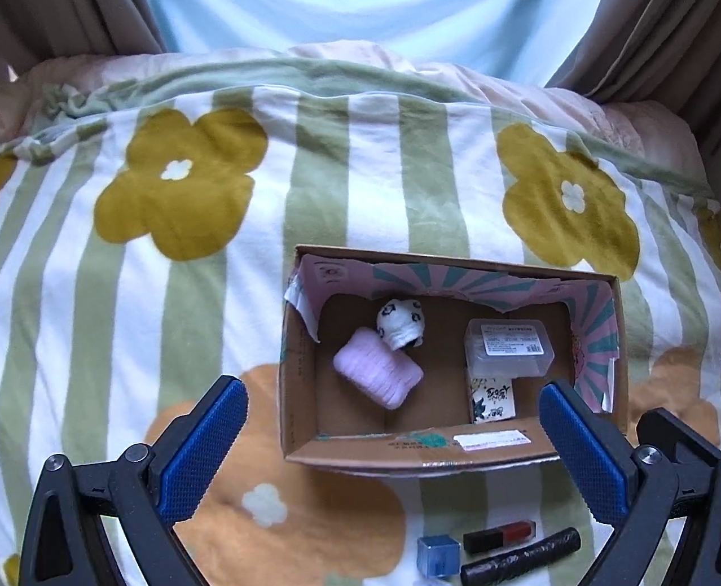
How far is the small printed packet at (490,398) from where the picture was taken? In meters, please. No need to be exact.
approximately 0.32 m

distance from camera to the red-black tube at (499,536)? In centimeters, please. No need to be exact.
approximately 27 cm

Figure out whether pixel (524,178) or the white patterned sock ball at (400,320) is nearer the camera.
the white patterned sock ball at (400,320)

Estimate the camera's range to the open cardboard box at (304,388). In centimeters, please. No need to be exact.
approximately 29 cm

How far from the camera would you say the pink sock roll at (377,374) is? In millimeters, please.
approximately 302 mm

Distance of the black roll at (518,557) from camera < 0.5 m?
yes

